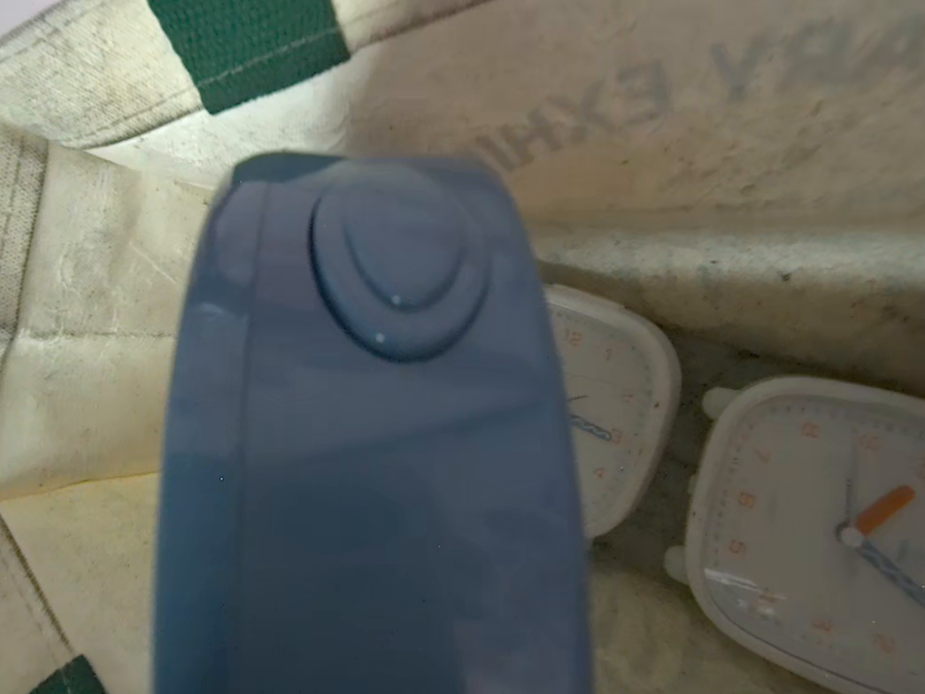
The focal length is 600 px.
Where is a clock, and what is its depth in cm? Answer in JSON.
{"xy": [872, 551], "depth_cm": 19.0}
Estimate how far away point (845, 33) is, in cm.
9.3
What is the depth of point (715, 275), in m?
0.207
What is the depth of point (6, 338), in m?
0.180
